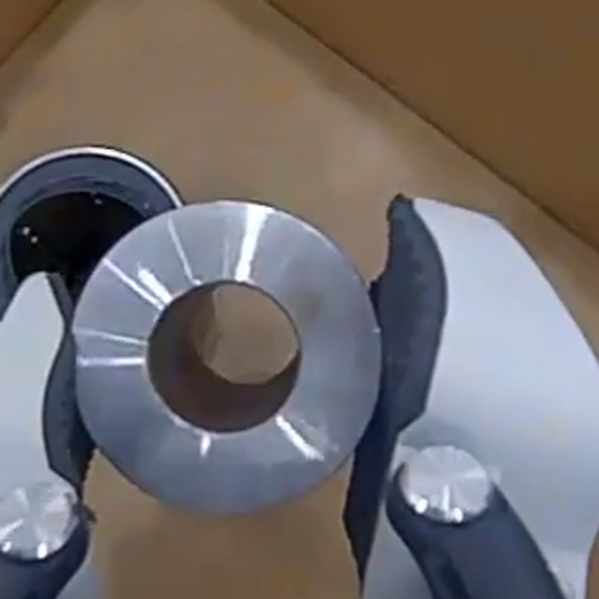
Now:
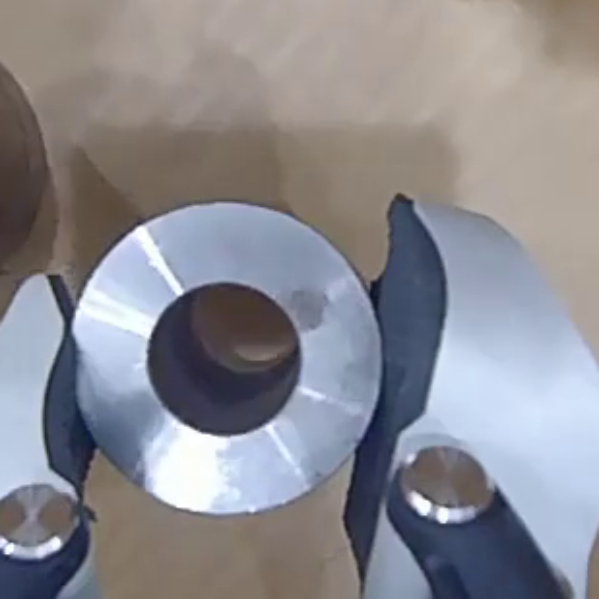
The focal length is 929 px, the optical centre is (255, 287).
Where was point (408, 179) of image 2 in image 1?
hidden
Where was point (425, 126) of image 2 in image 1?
hidden
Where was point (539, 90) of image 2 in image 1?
hidden
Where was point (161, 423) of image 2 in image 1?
moved
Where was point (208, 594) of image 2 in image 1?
out of view
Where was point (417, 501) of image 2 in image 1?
on the gripper
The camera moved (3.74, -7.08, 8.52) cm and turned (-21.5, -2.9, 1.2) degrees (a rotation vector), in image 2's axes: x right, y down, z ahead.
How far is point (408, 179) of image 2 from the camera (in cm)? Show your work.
Match in image 1: hidden, so can't triangulate
Depth by eye: about 16.4 cm
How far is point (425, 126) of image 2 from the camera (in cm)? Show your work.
Match in image 1: hidden, so can't triangulate
Depth by eye: about 16.2 cm
